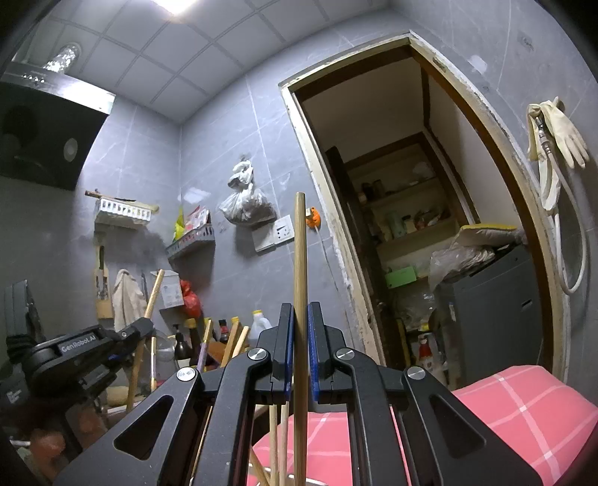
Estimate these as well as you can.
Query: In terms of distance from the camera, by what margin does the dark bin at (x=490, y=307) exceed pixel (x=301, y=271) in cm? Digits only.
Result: 60
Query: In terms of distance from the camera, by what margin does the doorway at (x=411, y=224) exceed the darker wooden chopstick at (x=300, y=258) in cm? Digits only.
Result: 167
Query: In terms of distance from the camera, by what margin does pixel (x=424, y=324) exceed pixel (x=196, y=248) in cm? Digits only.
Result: 56
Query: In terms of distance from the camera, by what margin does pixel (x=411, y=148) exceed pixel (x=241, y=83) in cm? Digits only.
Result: 74
